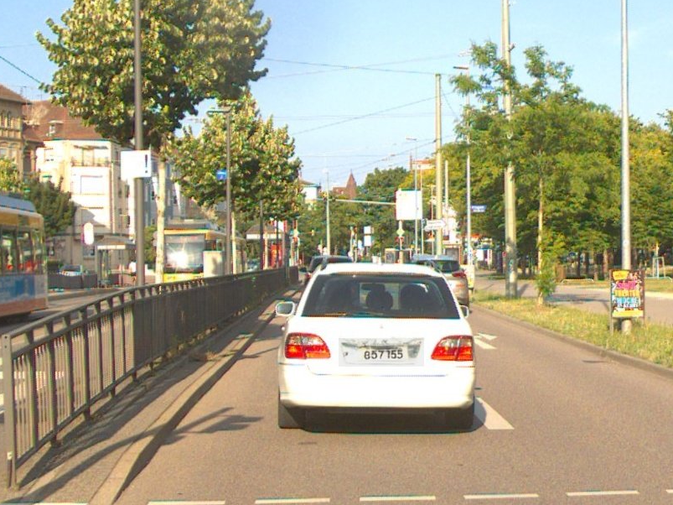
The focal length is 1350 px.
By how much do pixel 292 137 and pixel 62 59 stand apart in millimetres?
20771

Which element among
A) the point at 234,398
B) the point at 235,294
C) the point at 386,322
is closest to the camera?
the point at 386,322

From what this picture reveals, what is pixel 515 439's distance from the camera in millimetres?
11511

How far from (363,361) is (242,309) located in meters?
21.9

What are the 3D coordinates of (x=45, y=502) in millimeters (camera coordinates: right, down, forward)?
(-1816, 1499, 8747)

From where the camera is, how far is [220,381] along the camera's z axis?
17.1m

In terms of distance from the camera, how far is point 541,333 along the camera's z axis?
94.1 ft

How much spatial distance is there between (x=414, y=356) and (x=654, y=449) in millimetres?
2103

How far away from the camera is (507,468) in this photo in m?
9.98

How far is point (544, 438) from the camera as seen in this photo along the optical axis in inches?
454

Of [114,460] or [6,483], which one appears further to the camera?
[114,460]

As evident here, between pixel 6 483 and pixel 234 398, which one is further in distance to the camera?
pixel 234 398

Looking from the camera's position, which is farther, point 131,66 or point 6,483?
point 131,66

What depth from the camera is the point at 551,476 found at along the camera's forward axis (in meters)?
9.53

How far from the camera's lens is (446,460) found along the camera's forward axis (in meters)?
10.5

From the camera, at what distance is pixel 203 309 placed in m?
22.6

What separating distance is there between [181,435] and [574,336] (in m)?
14.7

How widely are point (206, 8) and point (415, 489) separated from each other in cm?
1240

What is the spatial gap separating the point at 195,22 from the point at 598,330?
10423 millimetres

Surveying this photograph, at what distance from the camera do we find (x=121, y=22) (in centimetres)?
1914

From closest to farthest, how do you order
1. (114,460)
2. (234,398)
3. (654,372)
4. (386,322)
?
(114,460) → (386,322) → (234,398) → (654,372)

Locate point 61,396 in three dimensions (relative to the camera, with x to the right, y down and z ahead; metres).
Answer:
(-2.11, 1.06, 10.77)

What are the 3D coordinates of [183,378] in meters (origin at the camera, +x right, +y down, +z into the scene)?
(-1.78, 1.40, 16.08)
